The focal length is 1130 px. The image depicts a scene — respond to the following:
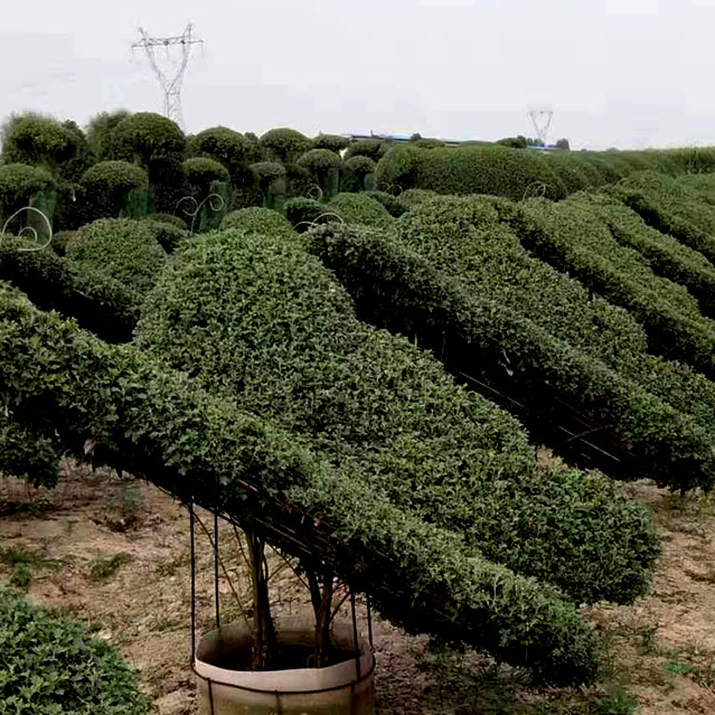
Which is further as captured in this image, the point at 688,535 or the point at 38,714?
the point at 688,535

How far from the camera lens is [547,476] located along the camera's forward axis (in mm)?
4082

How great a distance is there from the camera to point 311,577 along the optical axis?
4056 millimetres

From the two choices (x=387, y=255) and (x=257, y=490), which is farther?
(x=387, y=255)

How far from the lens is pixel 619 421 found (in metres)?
5.85

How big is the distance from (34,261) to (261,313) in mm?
2447

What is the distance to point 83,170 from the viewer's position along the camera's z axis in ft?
49.6

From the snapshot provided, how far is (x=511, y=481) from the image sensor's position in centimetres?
399

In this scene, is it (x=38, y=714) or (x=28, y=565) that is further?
(x=28, y=565)

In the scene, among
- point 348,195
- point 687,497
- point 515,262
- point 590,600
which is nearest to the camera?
point 590,600

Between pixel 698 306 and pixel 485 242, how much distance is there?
212 inches

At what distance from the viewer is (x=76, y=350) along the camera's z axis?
2978mm

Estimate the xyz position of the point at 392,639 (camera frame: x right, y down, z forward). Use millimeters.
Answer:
(161, 1310, 5243)

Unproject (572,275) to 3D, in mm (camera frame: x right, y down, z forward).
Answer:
(1491, -567, 7827)

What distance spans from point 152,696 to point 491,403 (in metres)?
1.86

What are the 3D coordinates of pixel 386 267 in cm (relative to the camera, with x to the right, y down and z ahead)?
(12, -37, 472)

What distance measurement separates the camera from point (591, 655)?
369 centimetres

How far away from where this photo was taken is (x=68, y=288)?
19.2ft

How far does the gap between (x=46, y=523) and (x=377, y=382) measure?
3.79 metres

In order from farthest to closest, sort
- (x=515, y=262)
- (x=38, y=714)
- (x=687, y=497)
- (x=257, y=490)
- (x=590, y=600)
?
(x=687, y=497), (x=515, y=262), (x=590, y=600), (x=257, y=490), (x=38, y=714)

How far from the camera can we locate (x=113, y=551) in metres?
6.57

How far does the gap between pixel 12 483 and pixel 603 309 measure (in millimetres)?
4195

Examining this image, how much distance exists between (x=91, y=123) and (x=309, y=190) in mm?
3933
